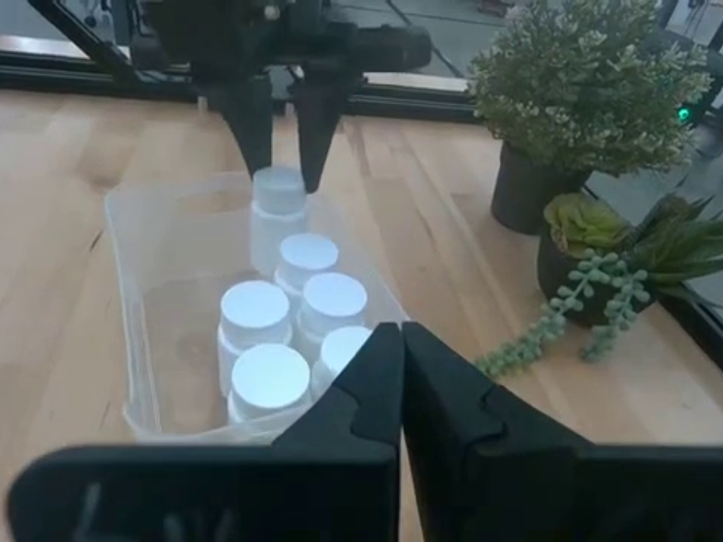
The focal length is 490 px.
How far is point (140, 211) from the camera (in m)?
0.32
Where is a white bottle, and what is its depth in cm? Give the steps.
Position in the image: (253, 322)
Edge pixels: (217, 338), (291, 338)
Size in pixels = 291 - 217 = 74 px
Real size ≈ 3.9 cm
Distance from the camera = focal length · real size / size in pixels = 490 · 3.9 / 74 = 25.8 cm
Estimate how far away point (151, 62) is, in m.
0.30
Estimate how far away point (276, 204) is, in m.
0.32
